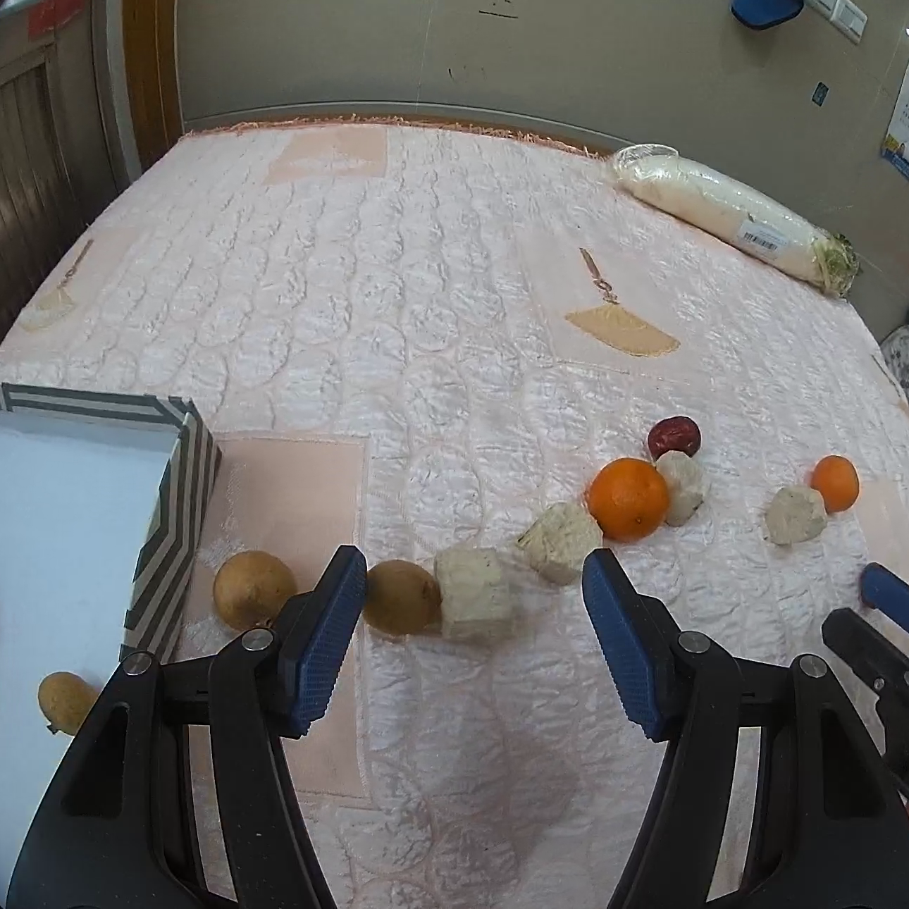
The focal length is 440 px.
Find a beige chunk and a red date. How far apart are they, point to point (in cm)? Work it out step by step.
Beige chunk: pixel (477, 594), depth ≈ 13.6 cm
Red date: pixel (674, 437), depth ≈ 18.3 cm
Difference across the image ≈ 10.5 cm
Depth difference = 18.3 - 13.6 = 4.7 cm
Total distance = sqrt(difference across the image^2 + depth difference^2) = sqrt(10.5^2 + 4.7^2) = 11.5 cm
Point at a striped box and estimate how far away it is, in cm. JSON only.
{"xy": [180, 501], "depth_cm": 11.8}
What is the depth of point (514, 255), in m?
0.26
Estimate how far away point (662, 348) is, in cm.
23.9
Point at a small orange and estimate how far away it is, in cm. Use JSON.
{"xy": [835, 483], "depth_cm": 18.6}
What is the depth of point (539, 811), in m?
0.11
